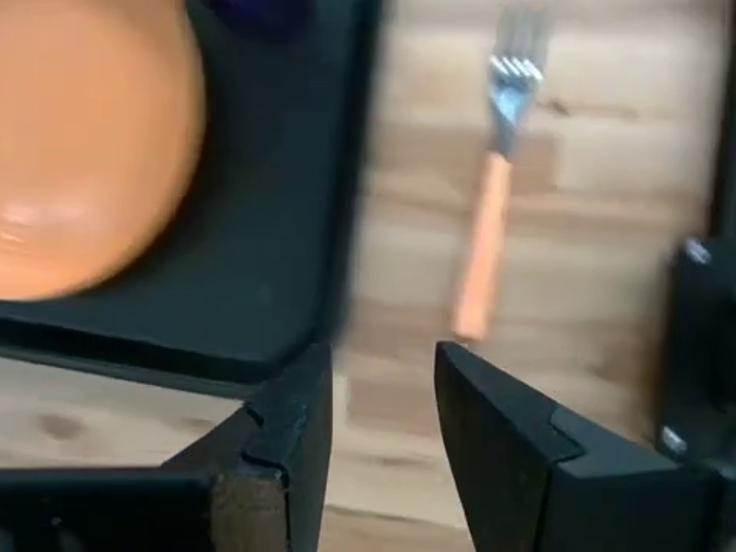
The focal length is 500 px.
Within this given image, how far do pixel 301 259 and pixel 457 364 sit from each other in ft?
0.790

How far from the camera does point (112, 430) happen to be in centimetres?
34.1

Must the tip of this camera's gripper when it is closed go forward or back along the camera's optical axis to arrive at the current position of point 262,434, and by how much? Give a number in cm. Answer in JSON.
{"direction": "back", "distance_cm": 4.5}

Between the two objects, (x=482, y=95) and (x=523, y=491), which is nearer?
(x=523, y=491)

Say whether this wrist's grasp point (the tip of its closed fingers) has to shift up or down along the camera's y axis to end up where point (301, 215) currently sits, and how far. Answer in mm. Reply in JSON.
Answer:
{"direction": "up", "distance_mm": 59}

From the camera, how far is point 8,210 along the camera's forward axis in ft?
1.096

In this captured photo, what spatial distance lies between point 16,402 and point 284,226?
0.785 feet

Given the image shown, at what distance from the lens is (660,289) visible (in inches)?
12.09

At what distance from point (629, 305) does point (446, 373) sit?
257 millimetres

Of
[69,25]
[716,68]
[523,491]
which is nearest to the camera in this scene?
[523,491]

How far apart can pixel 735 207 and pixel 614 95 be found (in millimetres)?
93

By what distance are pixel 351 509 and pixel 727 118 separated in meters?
0.332

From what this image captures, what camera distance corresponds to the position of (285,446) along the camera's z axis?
62mm

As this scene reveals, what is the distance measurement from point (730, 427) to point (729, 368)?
1.39 inches

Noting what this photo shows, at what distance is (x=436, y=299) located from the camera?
0.319 m

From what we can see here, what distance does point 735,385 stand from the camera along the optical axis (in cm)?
26.5

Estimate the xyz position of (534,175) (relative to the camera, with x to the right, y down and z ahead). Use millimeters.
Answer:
(102, -62, 312)

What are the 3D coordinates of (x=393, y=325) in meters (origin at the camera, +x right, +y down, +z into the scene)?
(0.016, 0.032, 0.322)

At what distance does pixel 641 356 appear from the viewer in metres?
0.309

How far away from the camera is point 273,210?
1.064 ft

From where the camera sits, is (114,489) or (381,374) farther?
(381,374)

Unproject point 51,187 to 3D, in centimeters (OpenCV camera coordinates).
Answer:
(-22.0, -6.1, 33.2)

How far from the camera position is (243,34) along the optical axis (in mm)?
322

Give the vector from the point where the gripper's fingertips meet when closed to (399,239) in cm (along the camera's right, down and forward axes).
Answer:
(1.5, -4.2, 21.0)

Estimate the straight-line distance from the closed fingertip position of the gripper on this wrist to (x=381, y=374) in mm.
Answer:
219

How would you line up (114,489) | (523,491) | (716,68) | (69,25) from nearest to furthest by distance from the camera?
1. (114,489)
2. (523,491)
3. (716,68)
4. (69,25)

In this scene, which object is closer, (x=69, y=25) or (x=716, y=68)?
(x=716, y=68)
